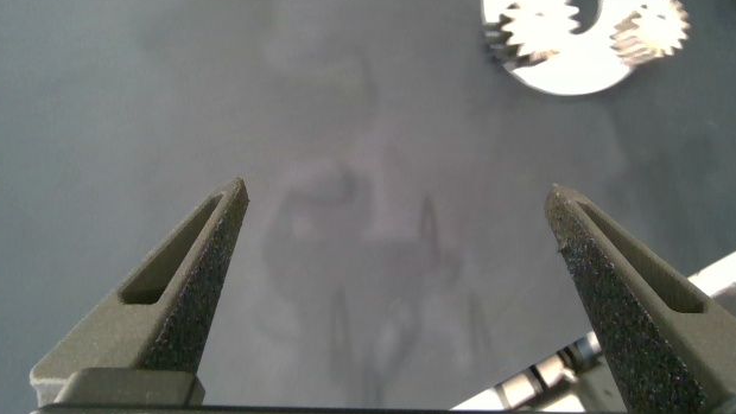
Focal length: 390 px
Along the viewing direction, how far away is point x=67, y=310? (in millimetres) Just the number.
280
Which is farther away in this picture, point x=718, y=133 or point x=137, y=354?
point x=718, y=133
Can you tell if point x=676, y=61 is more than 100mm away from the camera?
yes
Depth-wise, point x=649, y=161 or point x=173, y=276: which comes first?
point x=173, y=276
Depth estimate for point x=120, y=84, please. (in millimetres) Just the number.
271
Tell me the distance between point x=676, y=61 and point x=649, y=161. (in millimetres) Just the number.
85
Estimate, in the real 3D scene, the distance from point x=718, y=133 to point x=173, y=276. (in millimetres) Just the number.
428
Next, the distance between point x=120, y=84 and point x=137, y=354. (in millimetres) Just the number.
272
